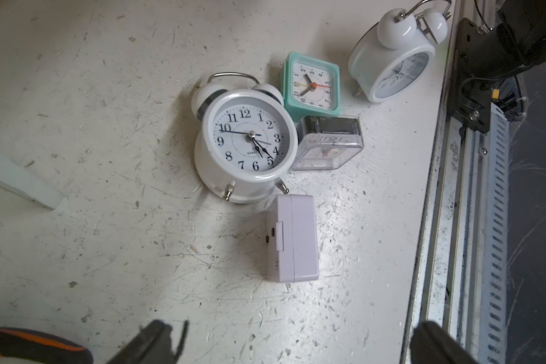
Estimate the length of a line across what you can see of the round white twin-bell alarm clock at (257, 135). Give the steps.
Real size ≈ 8.2 cm
Edges: (196, 139), (296, 134)
Size in pixels = √((296 - 196)² + (139 - 134)²) = 100 px
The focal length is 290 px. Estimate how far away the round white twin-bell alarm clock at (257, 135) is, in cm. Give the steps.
Depth = focal length × real size / size in pixels = 290 × 8.2 / 100 = 23.8 cm
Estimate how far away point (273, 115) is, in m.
0.253
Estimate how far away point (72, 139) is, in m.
0.225
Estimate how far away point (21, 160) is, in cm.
21.0
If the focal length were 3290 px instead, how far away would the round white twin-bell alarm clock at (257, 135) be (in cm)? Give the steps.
Depth = focal length × real size / size in pixels = 3290 × 8.2 / 100 = 269.8 cm
